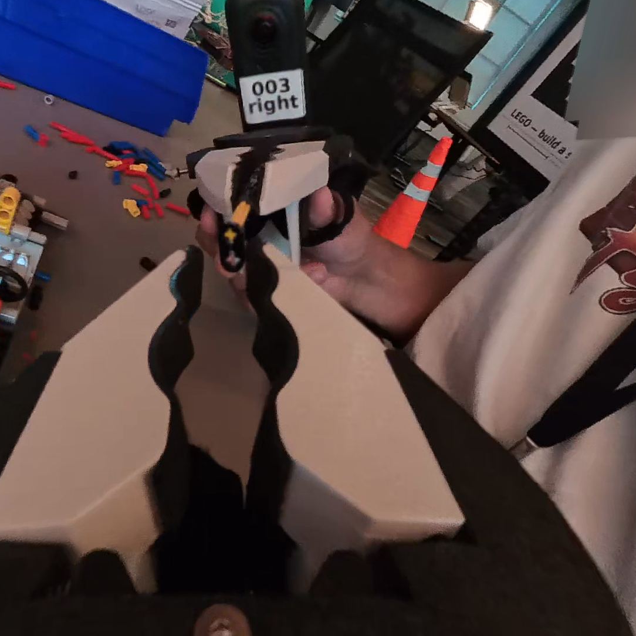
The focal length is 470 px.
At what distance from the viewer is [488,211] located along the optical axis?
828mm

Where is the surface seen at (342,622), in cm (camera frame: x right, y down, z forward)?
(0.2, 3.3, 5.3)

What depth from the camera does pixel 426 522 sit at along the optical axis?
0.070 meters

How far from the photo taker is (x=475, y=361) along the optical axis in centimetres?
33.6

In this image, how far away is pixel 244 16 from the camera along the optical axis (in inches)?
10.37

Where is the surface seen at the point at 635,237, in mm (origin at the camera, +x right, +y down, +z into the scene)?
(172, -46, 305)

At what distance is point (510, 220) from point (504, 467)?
0.404 m

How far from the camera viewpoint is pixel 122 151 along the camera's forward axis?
0.417 metres

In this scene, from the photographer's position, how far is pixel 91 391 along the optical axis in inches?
3.14

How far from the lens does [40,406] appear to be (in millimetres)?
75

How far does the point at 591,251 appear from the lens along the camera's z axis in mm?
320

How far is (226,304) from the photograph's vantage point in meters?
0.345

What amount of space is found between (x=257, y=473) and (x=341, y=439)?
18.3cm

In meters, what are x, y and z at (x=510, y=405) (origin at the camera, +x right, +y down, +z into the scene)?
(0.107, 0.050, 0.305)
